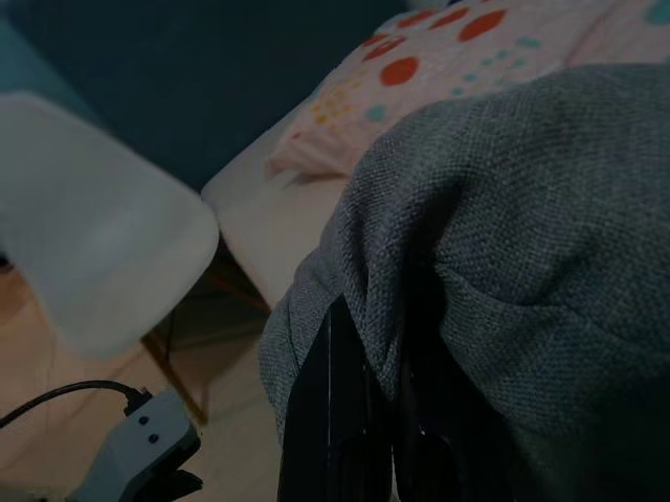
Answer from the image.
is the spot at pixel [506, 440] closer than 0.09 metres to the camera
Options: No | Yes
Yes
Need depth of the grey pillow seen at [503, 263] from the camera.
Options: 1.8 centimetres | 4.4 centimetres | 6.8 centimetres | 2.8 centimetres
6.8 centimetres
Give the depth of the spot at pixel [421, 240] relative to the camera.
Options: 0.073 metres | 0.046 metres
0.073 metres
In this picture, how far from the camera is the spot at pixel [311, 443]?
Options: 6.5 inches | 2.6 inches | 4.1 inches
2.6 inches
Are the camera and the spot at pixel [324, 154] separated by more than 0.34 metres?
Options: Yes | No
Yes
